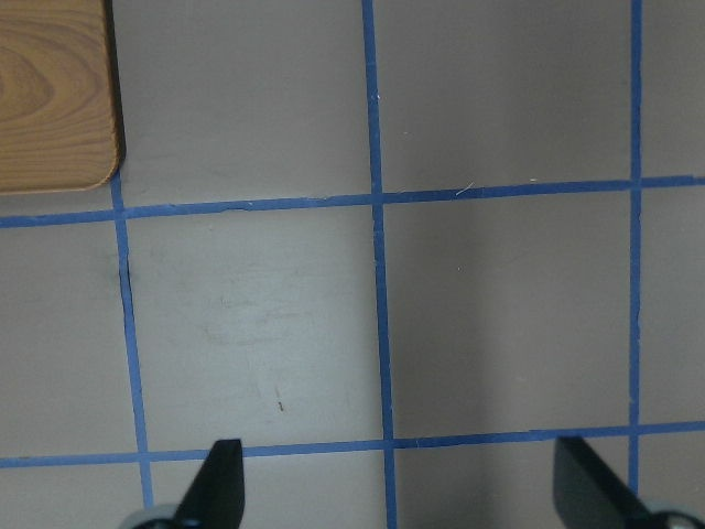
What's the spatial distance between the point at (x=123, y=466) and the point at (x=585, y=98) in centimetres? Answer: around 56.1 cm
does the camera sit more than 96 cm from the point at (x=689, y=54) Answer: no
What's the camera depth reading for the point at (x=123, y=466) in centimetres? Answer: around 49.9 cm
